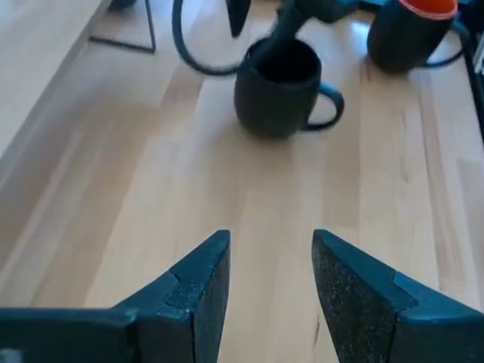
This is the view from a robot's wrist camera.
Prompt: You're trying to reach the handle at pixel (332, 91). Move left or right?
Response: The side of the gripper that the handle at pixel (332, 91) is on is the right.

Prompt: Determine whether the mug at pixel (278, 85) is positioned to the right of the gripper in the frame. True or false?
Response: True.

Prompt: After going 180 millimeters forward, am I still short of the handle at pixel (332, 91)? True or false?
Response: True.

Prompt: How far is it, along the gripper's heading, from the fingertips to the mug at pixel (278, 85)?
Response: The approach depth from the fingertips to the mug at pixel (278, 85) is about 27.5 centimeters.

